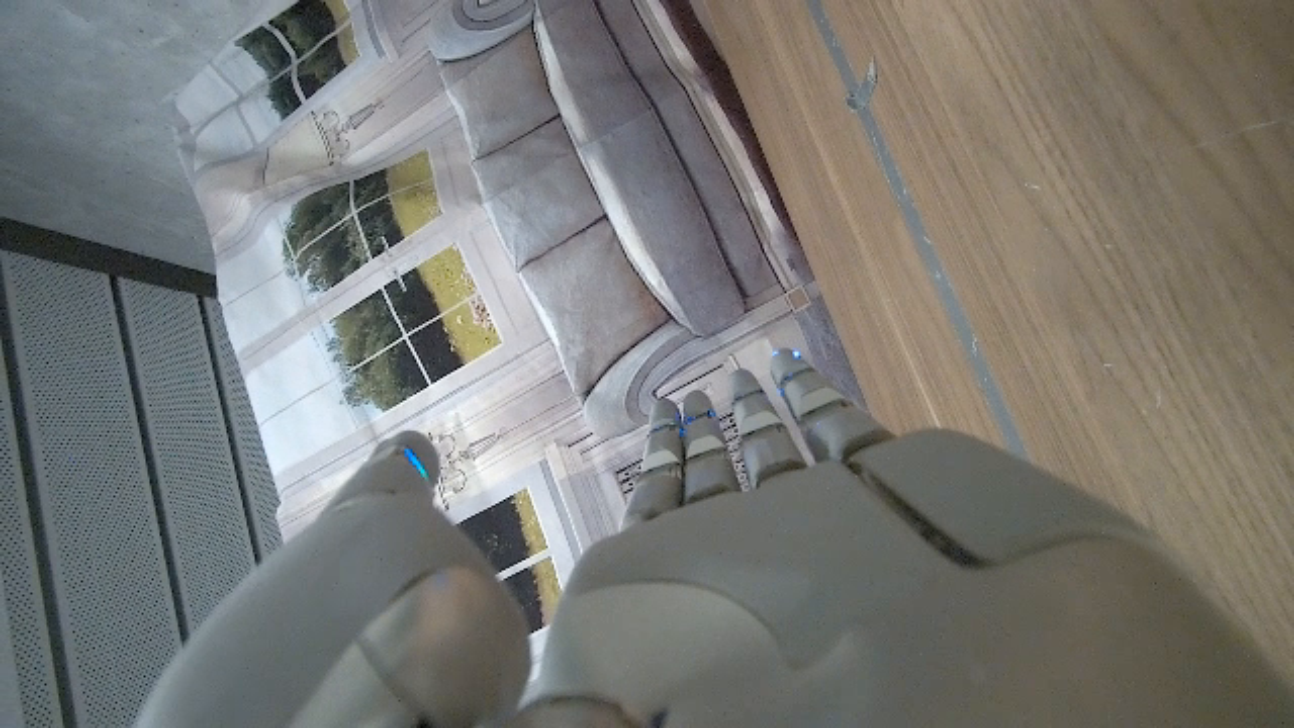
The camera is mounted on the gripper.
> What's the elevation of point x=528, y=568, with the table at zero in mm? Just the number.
495
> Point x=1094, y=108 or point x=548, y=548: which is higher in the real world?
point x=548, y=548
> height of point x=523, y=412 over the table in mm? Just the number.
445
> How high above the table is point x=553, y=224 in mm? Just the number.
308
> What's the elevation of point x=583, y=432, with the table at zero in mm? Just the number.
365
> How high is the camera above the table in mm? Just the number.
175
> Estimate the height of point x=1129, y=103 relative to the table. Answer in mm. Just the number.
0
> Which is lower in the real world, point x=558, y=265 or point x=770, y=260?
point x=770, y=260
